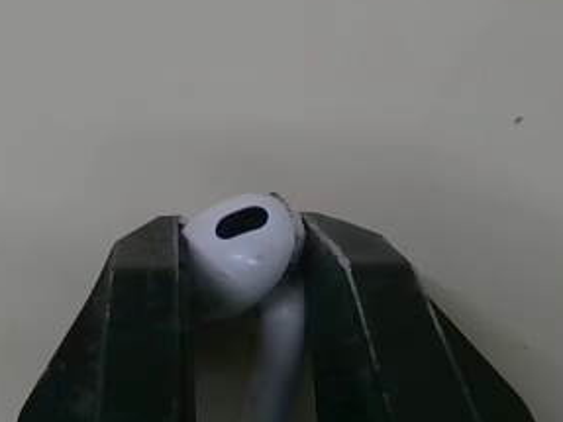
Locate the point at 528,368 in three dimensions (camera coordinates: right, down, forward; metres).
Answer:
(0.031, 0.020, 0.102)

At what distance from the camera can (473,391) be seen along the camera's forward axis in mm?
69

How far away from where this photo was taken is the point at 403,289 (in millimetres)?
77

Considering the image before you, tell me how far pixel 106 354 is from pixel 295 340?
3.0 centimetres

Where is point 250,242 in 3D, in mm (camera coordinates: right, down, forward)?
(-4, 4, 89)

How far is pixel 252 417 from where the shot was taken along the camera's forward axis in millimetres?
90

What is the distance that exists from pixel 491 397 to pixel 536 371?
0.037 meters

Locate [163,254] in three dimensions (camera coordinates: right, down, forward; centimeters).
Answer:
(-1.2, 0.4, 7.9)

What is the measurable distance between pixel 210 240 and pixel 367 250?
0.059 feet

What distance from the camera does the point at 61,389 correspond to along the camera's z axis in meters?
0.066

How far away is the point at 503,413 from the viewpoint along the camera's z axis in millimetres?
68

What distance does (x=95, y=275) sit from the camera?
0.096 metres

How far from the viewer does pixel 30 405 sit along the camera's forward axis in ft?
0.215

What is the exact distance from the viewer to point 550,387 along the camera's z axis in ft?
0.335

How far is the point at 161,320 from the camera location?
7.0 cm
